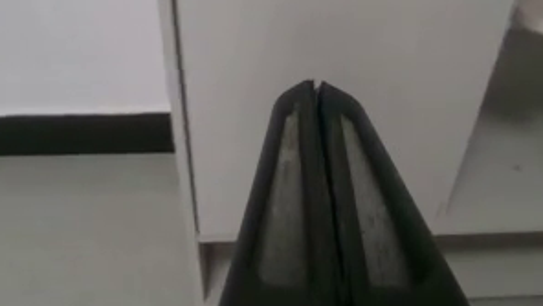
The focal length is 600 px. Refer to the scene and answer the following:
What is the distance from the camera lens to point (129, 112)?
2.644 feet

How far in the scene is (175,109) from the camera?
442 millimetres

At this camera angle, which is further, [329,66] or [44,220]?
[44,220]

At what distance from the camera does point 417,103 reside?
476 mm

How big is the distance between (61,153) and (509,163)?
23.03 inches

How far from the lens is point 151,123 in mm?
814

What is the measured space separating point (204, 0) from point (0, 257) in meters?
0.501

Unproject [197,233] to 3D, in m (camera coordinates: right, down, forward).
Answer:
(-0.070, 0.074, 0.560)

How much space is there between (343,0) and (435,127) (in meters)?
0.152

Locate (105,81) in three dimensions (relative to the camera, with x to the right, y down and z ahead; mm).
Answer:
(-217, -94, 772)

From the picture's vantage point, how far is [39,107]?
792 millimetres

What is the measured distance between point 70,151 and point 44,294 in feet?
0.707

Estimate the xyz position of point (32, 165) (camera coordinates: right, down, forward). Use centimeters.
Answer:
(-33.2, 1.7, 82.5)

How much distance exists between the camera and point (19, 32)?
2.341ft

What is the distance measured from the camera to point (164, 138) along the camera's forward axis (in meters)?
0.828

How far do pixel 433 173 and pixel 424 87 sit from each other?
0.105 metres

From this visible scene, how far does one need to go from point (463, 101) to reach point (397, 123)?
0.055 meters

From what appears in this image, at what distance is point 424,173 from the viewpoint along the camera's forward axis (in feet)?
1.762

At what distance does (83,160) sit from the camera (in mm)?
836
